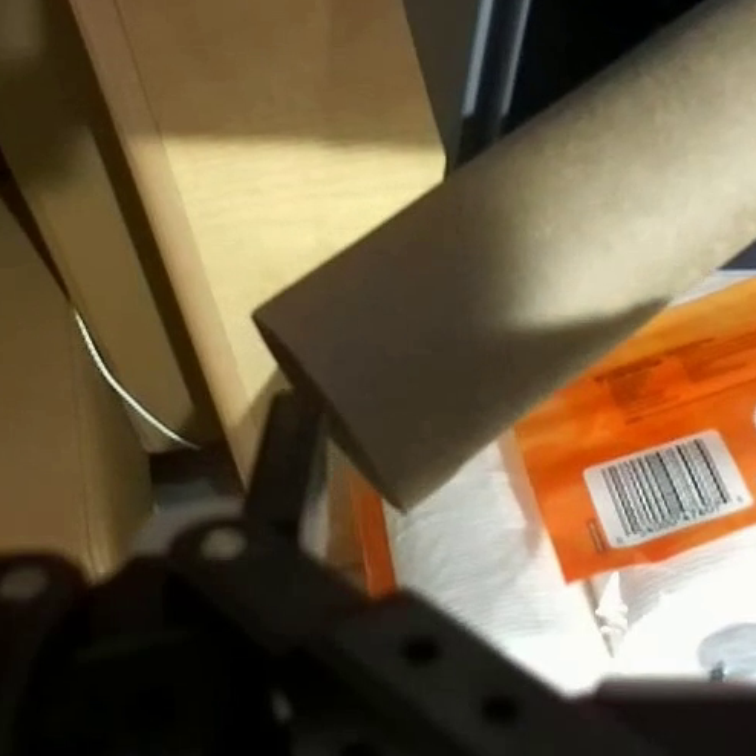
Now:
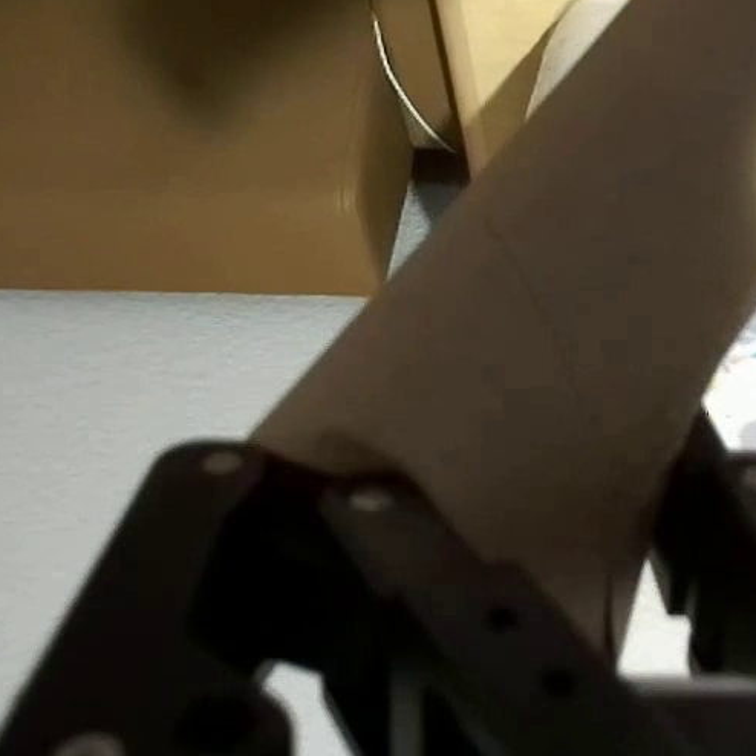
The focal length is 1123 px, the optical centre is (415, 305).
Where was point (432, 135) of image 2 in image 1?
[171, 436]
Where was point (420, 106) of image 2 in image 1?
[151, 404]
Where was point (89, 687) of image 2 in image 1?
on the gripper
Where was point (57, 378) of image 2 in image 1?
out of view
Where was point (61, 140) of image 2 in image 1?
out of view
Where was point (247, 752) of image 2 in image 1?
on the gripper
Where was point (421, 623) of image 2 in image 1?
on the gripper
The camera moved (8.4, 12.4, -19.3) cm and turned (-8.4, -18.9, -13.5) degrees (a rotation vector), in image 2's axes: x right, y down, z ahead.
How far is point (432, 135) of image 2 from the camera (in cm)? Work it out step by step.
In image 1: (171, 436)
Lens distortion: small
Without the rotation = (171, 436) rotated by (8.4, 18.9, 13.5) degrees = (539, 254)
Shift in y = 254 - 135 = 119 px
Pixels from centre = 254 - 305 = -51 px
Depth = (focal length × move down - pixels from centre × move ahead) / shift = (1123 × 12.4 - (-51) × (-19.3)) / 119 = (13925.2 - 984.3) / 119 = 12940.9 / 119 = 108.7 cm
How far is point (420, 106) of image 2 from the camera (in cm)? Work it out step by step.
In image 1: (151, 404)
Lens distortion: small
Without the rotation = (151, 404) rotated by (8.4, 18.9, 13.5) degrees = (528, 219)
Shift in y = 219 - 106 = 113 px
Pixels from centre = 219 - 305 = -86 px
Depth = (focal length × move down - pixels from centre × move ahead) / shift = (1123 × 12.4 - (-86) × (-19.3)) / 113 = (13925.2 - 1659.8) / 113 = 12265.4 / 113 = 108.5 cm
